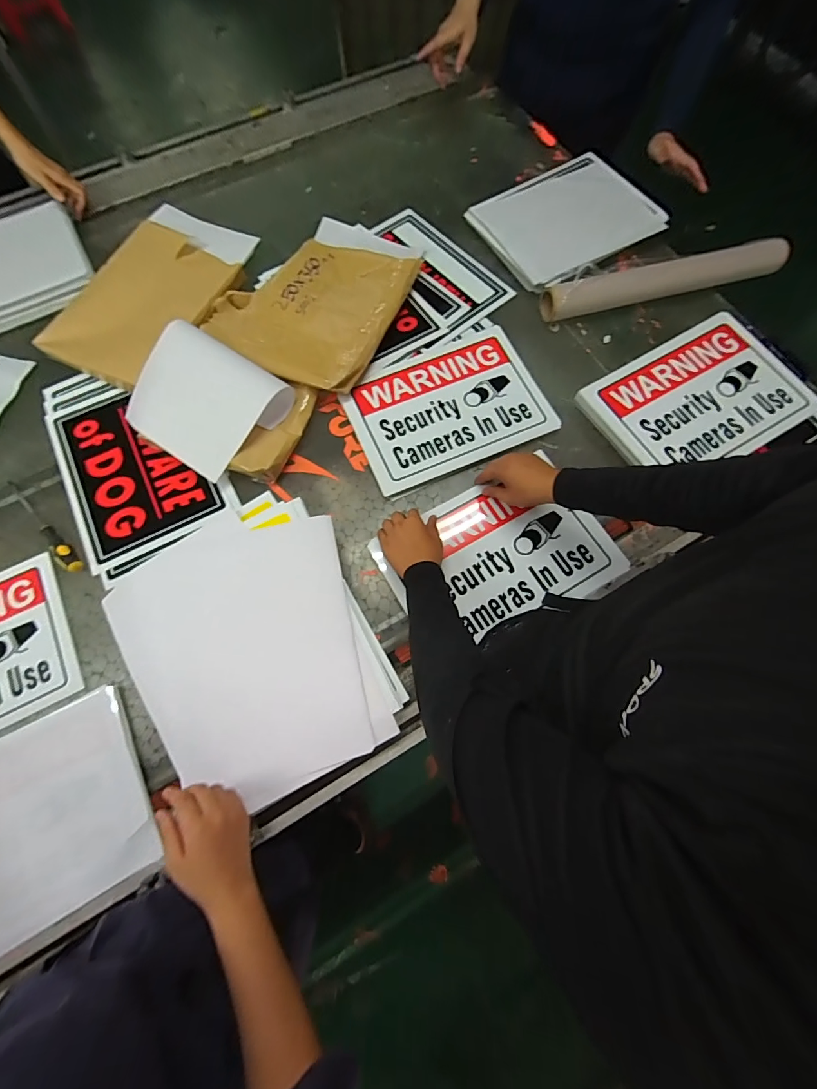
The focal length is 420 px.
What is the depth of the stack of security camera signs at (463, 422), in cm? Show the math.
Opposite edges: (361, 446), (531, 376)
Physical size ≈ 34.6 cm
Apparent size = √((531 − 361)² + (446 − 376)²) = 184 px
Depth = focal length × physical size ÷ apparent size = 420 × 34.6 ÷ 184 = 79.0 cm
